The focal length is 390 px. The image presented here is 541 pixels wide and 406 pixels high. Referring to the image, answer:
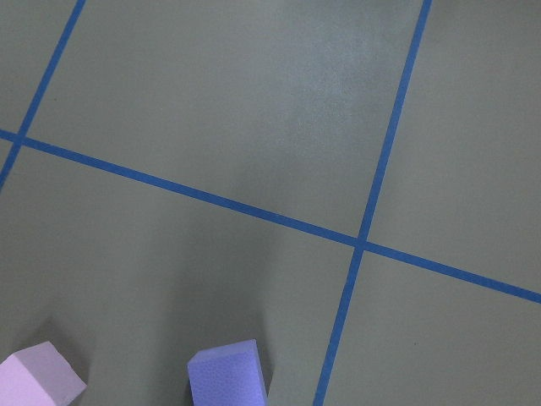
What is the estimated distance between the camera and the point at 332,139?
44.5 cm

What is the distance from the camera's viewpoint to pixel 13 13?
46.8 cm

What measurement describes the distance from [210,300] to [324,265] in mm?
128

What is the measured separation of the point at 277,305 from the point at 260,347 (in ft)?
0.149

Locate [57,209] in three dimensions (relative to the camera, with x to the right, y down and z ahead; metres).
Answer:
(-0.234, 0.009, 0.429)

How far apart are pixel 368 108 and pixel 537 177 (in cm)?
20.4

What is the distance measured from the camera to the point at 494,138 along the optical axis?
1.466 ft

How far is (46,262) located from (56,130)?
0.149 metres

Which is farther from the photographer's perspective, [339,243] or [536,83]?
[536,83]

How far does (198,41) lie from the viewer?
0.464m

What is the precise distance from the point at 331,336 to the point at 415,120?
0.851ft

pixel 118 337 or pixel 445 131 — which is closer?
pixel 118 337

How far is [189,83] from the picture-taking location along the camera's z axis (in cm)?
45.6

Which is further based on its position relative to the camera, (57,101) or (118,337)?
(57,101)

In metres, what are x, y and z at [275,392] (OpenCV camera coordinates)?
(0.005, 0.195, 0.400)

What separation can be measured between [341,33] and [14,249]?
0.445m

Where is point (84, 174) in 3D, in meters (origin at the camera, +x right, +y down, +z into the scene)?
(-0.208, -0.030, 0.436)

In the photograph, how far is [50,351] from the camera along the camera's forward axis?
0.394 metres

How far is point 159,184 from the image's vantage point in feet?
1.427

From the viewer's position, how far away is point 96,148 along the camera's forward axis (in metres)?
0.441

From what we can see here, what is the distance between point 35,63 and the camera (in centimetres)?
45.8
